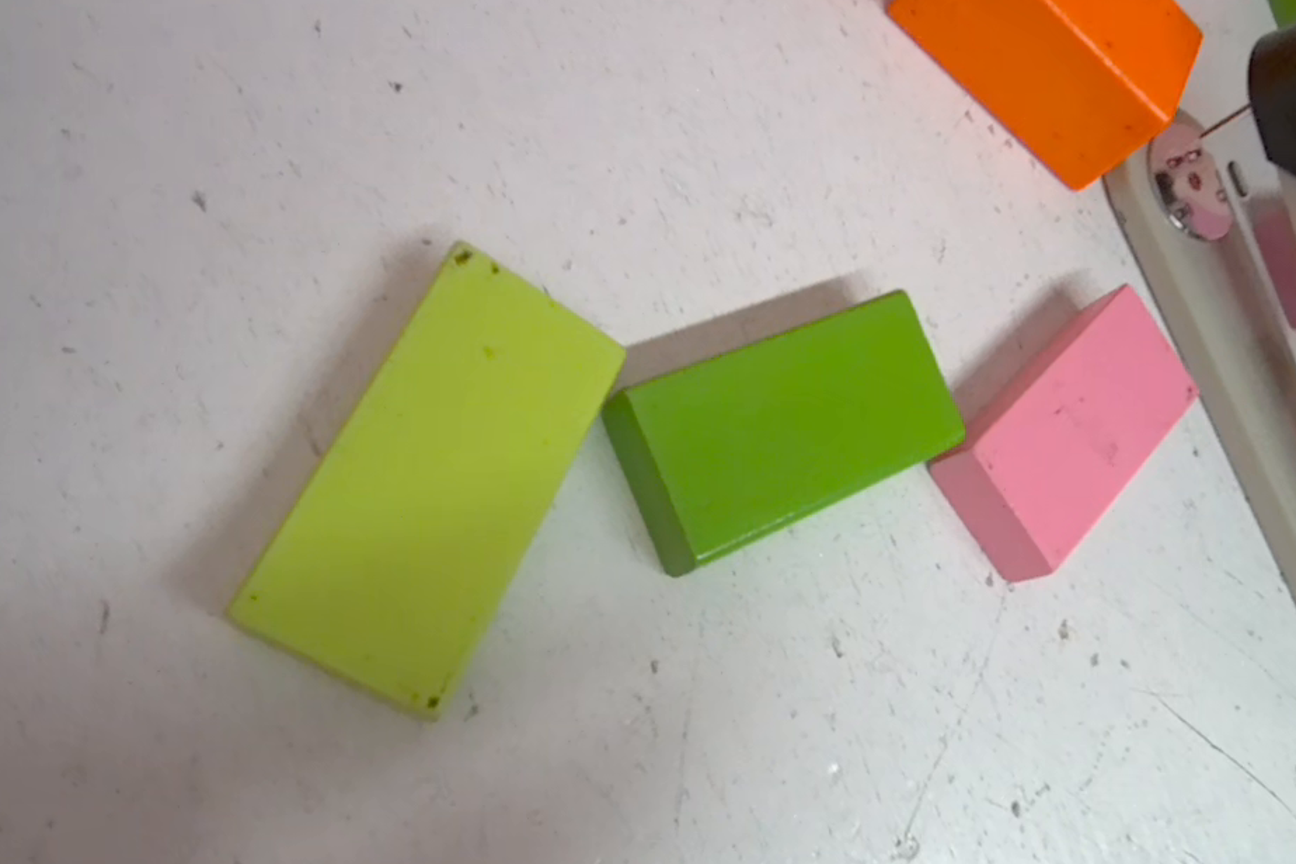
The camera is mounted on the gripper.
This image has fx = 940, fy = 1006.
Q1. Longest side of the green block at pixel [380, 575] — how long? Use a full sentence.
A1. Based on the photo, the length of the green block at pixel [380, 575] is estimated at 5.8 cm.

Q2. What's the as-the-crow-flies distance from the green block at pixel [380, 575] to the orange block at pixel [1035, 9]? Use a full sentence.
A2. Measured in 3D, the distance from the green block at pixel [380, 575] to the orange block at pixel [1035, 9] is 16.0 cm.

Q3. gripper aperture needed for the pink block at pixel [1082, 417]? Use a full sentence.
A3. Width-wise, the pink block at pixel [1082, 417] comes in at 3.0 cm.

Q4. Between the green block at pixel [380, 575] and the orange block at pixel [1035, 9], what's closest to the camera? Use a full sentence.
A4. The green block at pixel [380, 575] and the orange block at pixel [1035, 9] differ in depth, and the closer of them is the green block.

